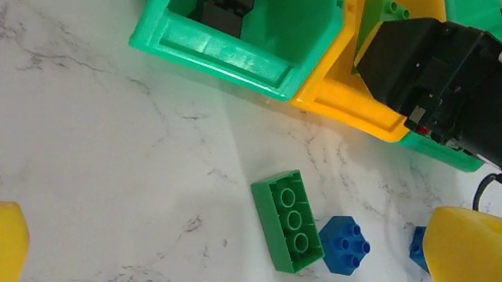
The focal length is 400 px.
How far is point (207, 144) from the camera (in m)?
0.278
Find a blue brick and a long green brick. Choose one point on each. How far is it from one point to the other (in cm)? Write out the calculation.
Blue brick: pixel (343, 244), depth ≈ 29.7 cm
Long green brick: pixel (286, 220), depth ≈ 27.1 cm
Difference across the image ≈ 5.4 cm
Depth difference = 29.7 − 27.1 = 2.6 cm
Straight-line distance = √(difference across the image² + depth difference²) = √(5.4² + 2.6²) = 6.0 cm
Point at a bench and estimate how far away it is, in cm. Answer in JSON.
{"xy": [51, 114], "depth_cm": 22.8}
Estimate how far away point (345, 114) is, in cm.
30.5
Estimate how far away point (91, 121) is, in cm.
24.0
